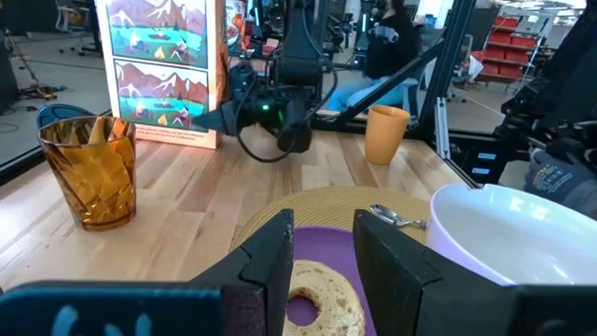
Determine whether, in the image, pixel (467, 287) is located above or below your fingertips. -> below
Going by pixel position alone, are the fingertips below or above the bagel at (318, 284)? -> above
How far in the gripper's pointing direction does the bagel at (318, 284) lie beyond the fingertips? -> ~0.129 m
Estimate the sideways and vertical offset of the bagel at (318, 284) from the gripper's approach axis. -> right by 0.006 m / down by 0.138 m
